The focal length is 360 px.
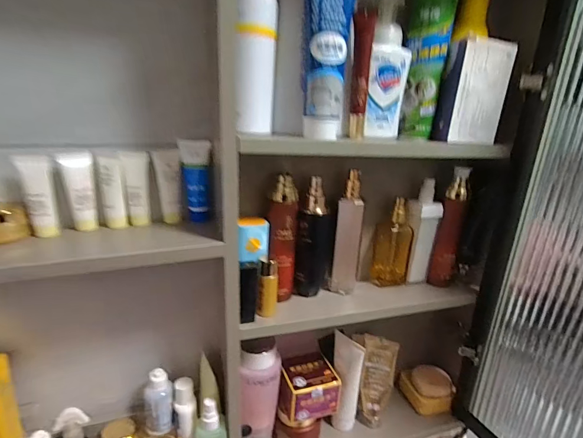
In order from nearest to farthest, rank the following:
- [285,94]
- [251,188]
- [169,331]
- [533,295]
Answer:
[285,94]
[251,188]
[169,331]
[533,295]

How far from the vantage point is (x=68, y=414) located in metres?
0.488

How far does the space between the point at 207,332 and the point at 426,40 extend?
0.478 m

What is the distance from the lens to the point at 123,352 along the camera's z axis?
51.6cm

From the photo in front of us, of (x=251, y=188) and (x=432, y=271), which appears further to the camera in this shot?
(x=432, y=271)

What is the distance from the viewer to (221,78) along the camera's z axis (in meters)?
0.339

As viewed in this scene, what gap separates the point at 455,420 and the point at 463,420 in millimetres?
22

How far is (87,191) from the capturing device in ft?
1.343

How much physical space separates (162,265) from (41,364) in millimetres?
205

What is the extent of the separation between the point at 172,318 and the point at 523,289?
602 millimetres

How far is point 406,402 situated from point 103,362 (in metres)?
0.504

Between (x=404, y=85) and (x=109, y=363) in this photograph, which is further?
(x=109, y=363)

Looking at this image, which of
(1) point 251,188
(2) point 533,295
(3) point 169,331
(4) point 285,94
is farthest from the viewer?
(2) point 533,295

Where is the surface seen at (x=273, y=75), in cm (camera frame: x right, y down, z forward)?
(-2.0, -15.7, 39.9)

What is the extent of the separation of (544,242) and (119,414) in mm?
722

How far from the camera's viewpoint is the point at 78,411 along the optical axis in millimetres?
497

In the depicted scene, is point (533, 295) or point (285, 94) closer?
point (285, 94)

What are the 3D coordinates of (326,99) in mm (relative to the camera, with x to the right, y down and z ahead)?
(37, -125, 376)

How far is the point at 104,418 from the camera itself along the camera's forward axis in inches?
20.36

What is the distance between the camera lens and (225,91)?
1.133ft

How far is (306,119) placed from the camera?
15.42 inches

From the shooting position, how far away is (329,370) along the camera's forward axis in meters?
0.550

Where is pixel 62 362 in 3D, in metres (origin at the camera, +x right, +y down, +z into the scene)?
(-0.309, 0.193, 0.490)
